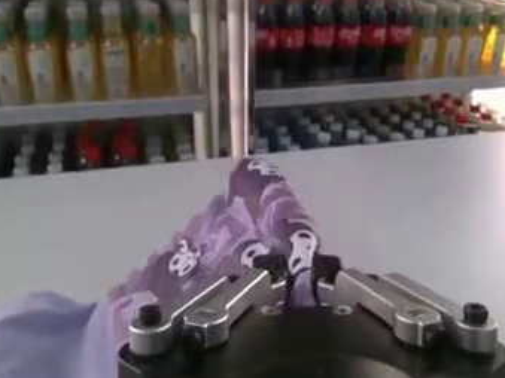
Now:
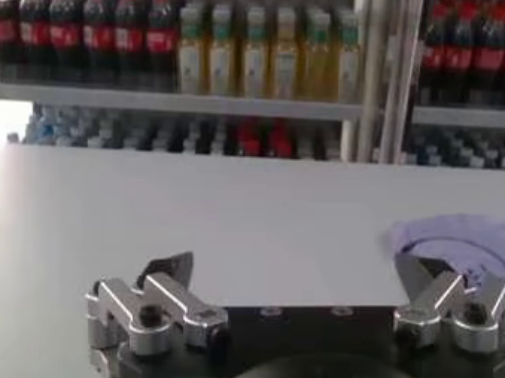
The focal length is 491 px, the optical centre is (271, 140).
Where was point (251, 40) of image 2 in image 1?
[73, 39]
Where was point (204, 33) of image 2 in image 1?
[18, 35]
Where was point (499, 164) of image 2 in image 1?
[345, 136]
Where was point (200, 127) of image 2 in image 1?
[35, 138]
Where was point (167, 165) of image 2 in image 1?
out of view
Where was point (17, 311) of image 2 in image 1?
out of view
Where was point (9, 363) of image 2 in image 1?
out of view
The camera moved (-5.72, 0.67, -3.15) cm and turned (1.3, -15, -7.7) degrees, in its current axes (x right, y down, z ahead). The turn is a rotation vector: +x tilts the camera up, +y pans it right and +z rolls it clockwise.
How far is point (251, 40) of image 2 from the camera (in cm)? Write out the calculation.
In image 1: (73, 39)
Lens distortion: small
Corrected for the turn = (73, 39) rotated by (-1.3, 15, 7.7) degrees = (224, 41)
Disparity in x = 224 - 251 = -27 px
Pixels from centre = 224 - 271 = -47 px
Depth = (focal length * move right - pixels from centre * move ahead) / disparity = (491 * (-5.72) - (-47) * (-3.15)) / (-27) = (-2808.52 - 148.05) / (-27) = -2956.57 / (-27) = 109.5 cm
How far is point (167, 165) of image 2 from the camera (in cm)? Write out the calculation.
In image 1: out of view, so can't triangulate
Estimated depth: about 59.0 cm
